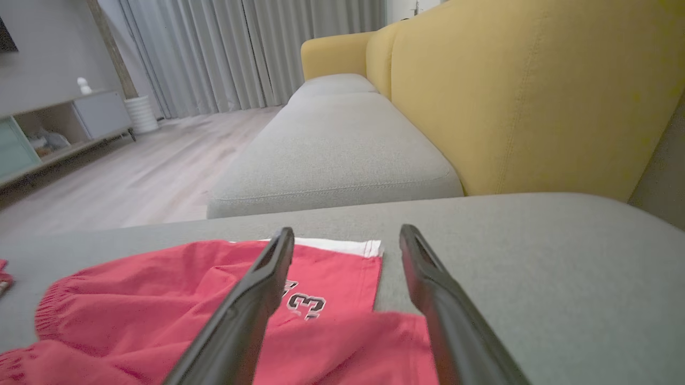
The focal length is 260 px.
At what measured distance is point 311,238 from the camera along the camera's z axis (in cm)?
29.7

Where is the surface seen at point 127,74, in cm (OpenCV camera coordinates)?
(-226.0, -147.9, 268.4)

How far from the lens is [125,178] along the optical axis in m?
1.714

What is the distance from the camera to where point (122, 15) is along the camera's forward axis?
112.83 inches

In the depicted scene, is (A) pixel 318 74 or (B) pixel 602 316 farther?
(A) pixel 318 74

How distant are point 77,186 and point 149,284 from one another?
217.0cm

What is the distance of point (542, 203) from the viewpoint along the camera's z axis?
364 mm

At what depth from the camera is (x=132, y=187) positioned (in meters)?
1.572

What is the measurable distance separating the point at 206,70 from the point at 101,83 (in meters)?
1.106

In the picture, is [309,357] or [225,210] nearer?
[309,357]

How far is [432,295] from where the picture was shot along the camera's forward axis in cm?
7.9

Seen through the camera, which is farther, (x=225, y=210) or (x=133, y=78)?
(x=133, y=78)

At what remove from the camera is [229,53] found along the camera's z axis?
3147 mm

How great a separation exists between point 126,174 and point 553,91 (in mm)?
2291

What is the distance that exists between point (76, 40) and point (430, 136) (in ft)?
11.275

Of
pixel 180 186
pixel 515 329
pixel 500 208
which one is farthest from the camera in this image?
pixel 180 186

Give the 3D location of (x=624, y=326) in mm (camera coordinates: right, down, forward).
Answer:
(216, 86, 191)

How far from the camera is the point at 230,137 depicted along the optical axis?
2335mm

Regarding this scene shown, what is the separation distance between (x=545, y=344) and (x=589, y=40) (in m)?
0.439

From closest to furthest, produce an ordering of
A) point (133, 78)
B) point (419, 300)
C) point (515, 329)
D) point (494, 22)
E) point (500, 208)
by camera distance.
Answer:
point (419, 300), point (515, 329), point (500, 208), point (494, 22), point (133, 78)

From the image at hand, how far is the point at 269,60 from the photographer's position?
10.545 ft

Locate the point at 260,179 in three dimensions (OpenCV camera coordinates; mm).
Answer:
(-178, -75, 571)

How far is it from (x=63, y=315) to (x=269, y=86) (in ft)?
12.093
